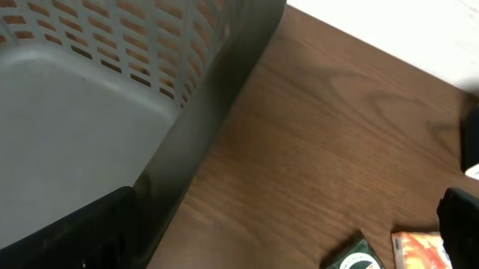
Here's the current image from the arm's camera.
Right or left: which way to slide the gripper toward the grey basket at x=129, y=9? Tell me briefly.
For the grey basket, it's left.

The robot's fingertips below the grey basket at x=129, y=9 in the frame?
Yes.

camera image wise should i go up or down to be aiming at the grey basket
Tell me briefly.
Direction: up.

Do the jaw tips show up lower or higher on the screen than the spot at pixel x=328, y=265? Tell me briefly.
In the picture, the jaw tips appear higher than the spot at pixel x=328, y=265.

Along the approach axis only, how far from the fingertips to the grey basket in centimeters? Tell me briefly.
Close to 19.3 cm.

